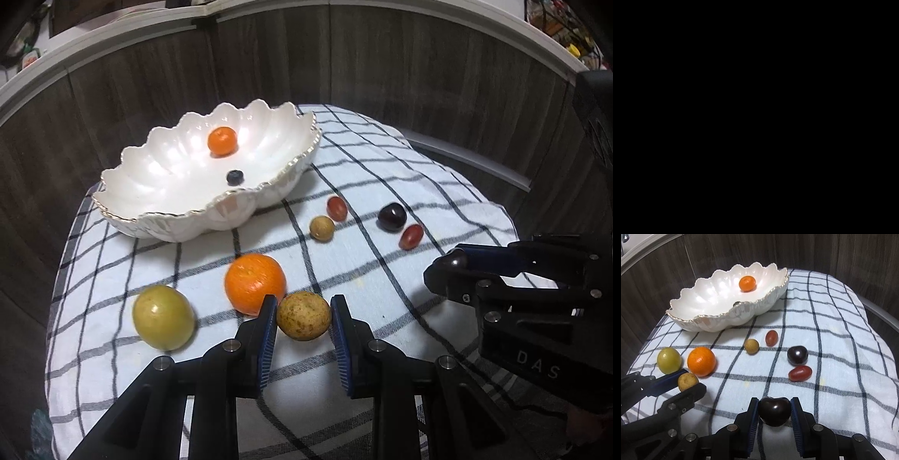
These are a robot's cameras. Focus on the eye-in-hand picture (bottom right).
- The dark cherry seen at (774, 411) from pixel (884, 345), distance, in m? Roughly is fine. Number only.
= 0.23
- ok so the checked cloth seen at (840, 343) and the speckled fruit seen at (688, 381), which one is further away from the camera in this shot
= checked cloth
- how far is it the speckled fruit seen at (688, 381) to pixel (709, 409)
Measure in m. Roughly is fine. Number only.
= 0.05
